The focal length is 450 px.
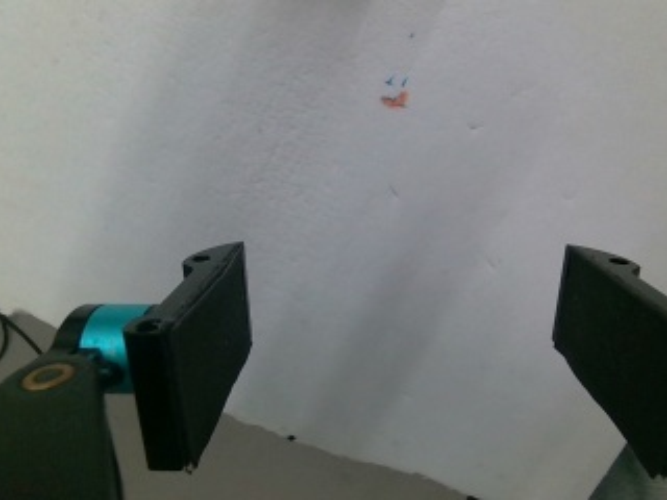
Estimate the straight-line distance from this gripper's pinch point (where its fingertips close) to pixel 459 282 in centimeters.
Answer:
6.0

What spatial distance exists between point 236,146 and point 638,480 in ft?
0.66

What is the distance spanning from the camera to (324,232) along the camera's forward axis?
0.16 m

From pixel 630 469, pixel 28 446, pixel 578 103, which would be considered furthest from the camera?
pixel 630 469

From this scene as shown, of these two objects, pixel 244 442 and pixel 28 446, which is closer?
pixel 28 446

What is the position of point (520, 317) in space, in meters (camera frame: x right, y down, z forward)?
(0.070, 0.025, 0.165)

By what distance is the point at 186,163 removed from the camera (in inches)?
6.43

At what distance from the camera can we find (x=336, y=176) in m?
0.16

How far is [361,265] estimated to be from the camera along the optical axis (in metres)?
0.17

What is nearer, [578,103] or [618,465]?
[578,103]

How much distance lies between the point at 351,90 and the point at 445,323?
91 millimetres

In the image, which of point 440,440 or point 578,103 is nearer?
point 578,103

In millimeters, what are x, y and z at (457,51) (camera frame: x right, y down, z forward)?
(42, -67, 151)

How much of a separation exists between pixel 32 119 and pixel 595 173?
20.0 centimetres

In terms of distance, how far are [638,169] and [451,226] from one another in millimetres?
69

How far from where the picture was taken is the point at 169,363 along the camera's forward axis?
0.07 metres

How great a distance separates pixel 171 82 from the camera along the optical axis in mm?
159

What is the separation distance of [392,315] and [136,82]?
12.2cm

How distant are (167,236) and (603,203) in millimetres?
158

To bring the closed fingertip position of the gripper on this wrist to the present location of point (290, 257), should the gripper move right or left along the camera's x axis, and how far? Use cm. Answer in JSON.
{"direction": "left", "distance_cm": 3.1}

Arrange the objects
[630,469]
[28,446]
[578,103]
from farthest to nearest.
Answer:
[630,469], [578,103], [28,446]

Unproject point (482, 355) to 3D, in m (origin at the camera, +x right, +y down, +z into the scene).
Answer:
(0.056, 0.040, 0.168)

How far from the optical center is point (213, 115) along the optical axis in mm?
160

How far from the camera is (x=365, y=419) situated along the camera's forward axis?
175 mm

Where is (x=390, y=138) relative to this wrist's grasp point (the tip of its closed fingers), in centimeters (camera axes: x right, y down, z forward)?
(0.4, -4.6, 4.4)

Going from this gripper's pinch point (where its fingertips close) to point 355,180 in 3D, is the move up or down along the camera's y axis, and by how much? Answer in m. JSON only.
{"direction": "up", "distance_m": 0.032}

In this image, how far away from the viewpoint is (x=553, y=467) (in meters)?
0.17
